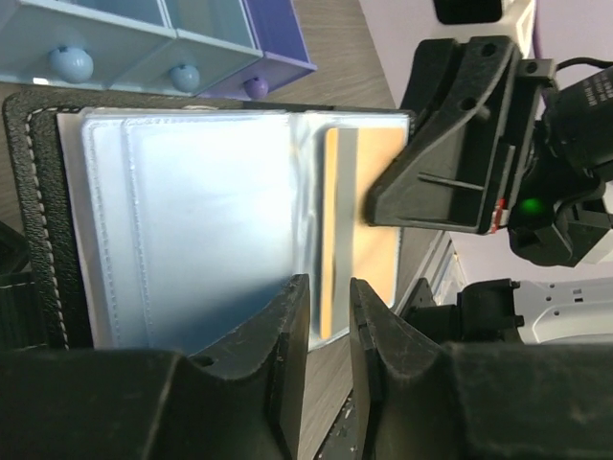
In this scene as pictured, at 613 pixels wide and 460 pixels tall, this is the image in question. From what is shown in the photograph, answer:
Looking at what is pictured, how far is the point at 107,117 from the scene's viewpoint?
98mm

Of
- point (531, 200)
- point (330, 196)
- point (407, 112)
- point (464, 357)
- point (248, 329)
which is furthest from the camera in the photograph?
point (531, 200)

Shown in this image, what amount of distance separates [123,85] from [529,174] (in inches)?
11.05

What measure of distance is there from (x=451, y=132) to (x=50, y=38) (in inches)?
7.55

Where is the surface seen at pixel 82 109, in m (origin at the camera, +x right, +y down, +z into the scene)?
(-0.050, -0.027, 0.096)

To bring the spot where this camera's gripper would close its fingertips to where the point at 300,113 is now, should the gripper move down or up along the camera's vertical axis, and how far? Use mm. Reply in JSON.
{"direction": "up", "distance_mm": 58}

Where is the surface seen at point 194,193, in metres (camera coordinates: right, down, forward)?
(-0.031, -0.010, 0.117)

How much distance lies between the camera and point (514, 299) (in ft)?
1.540

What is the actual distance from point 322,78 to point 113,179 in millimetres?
459

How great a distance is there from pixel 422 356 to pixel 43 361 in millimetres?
59

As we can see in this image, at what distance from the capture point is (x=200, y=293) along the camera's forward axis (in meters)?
0.124

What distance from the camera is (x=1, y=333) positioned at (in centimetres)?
10.0

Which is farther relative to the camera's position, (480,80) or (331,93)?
(331,93)

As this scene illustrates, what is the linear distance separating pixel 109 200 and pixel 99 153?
11 mm

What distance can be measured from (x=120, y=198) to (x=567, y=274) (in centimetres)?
81.0

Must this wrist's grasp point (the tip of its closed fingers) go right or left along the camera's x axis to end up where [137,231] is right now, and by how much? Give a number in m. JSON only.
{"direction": "left", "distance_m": 0.049}

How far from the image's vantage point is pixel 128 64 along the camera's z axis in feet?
0.815

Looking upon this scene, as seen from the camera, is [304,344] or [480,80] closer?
[304,344]

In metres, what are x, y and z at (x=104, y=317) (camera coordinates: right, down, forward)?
(-0.050, 0.022, 0.106)

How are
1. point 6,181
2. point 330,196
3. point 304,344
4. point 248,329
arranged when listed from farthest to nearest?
point 6,181, point 330,196, point 304,344, point 248,329

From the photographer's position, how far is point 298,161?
14.2 cm

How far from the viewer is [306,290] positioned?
134mm

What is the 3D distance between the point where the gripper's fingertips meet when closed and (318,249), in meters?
0.014

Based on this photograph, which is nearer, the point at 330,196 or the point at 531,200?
the point at 330,196

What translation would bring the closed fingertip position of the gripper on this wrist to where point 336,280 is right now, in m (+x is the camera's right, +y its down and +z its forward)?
(0.005, 0.001, 0.017)

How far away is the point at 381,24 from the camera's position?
0.695m

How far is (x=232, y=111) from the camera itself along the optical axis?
12.2cm
